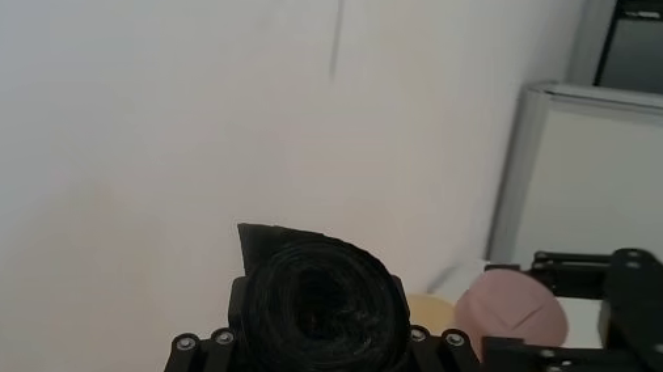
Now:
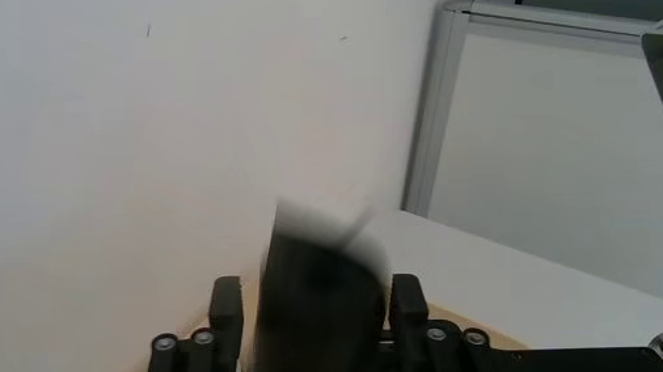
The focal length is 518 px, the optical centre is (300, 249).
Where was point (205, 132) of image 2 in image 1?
[347, 189]
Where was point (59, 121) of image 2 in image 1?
[269, 178]
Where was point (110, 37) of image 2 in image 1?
[303, 124]
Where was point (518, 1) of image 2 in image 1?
[596, 83]
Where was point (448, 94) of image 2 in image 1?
[531, 163]
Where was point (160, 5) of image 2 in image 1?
[332, 102]
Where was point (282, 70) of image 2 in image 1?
[401, 143]
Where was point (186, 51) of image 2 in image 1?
[343, 132]
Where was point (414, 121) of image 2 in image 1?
[499, 185]
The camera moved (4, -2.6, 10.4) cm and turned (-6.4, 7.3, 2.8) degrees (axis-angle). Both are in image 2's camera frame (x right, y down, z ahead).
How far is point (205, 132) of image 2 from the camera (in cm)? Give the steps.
Same point in image 1: (347, 189)
Lens distortion: small
With the camera's turn undone = (347, 189) rotated by (6.4, -7.3, -2.8) degrees = (277, 129)
Shift in x = 277 - 205 = 72 px
Pixels from centre = 277 - 300 = -23 px
Depth = (focal length * move right - pixels from centre * move ahead) / shift = (518 * 4 - (-23) * 10.4) / 72 = (2072 - (-239.2)) / 72 = 2311.2 / 72 = 32.1 cm
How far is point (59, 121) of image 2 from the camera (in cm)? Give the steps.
Same point in image 1: (269, 178)
Lens distortion: small
With the camera's turn undone = (269, 178) rotated by (6.4, -7.3, -2.8) degrees = (195, 119)
Shift in x = 195 - 59 = 136 px
Pixels from centre = 195 - 300 = -105 px
Depth = (focal length * move right - pixels from centre * move ahead) / shift = (518 * 4 - (-105) * 10.4) / 136 = (2072 - (-1092)) / 136 = 3164 / 136 = 23.3 cm
